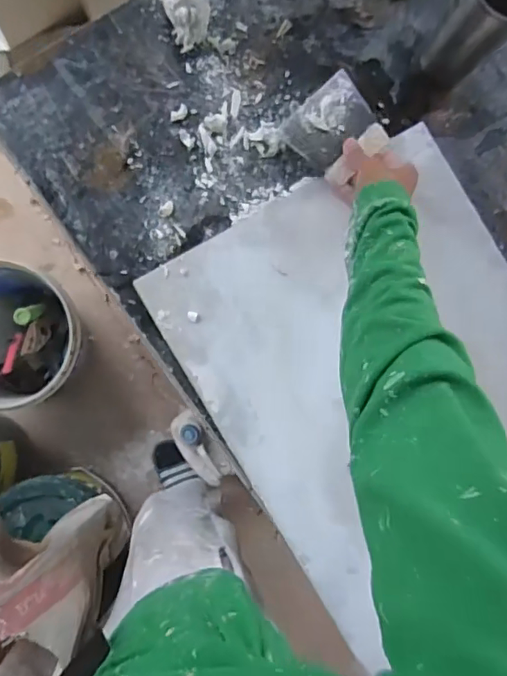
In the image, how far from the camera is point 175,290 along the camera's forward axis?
60.2 cm

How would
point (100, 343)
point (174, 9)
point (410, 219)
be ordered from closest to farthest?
point (410, 219), point (174, 9), point (100, 343)

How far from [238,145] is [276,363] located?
0.876 ft

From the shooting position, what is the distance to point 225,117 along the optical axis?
632 mm

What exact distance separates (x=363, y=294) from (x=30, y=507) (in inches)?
32.31

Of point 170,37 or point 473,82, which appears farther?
point 473,82

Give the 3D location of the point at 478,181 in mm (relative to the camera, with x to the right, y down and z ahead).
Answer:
(286, -200, 684)

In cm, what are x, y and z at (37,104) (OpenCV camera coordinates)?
(-25.0, -27.0, 59.8)

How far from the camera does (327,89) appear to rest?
2.036ft

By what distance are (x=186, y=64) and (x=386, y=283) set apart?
0.374m

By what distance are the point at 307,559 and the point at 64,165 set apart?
20.88 inches

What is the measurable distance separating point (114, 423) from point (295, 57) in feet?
3.207

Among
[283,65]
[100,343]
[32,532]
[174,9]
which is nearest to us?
[174,9]

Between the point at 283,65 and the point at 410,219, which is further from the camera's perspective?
the point at 283,65

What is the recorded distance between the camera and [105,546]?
91.3cm

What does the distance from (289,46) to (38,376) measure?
33.65 inches

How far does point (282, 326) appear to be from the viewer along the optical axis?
24.55 inches

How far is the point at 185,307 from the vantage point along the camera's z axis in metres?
0.602

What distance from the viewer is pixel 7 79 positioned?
0.590 metres

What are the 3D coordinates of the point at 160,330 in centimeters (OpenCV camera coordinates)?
(-10.8, -0.9, 60.1)

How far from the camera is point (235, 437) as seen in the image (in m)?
0.606

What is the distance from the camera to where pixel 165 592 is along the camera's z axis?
56.3 centimetres
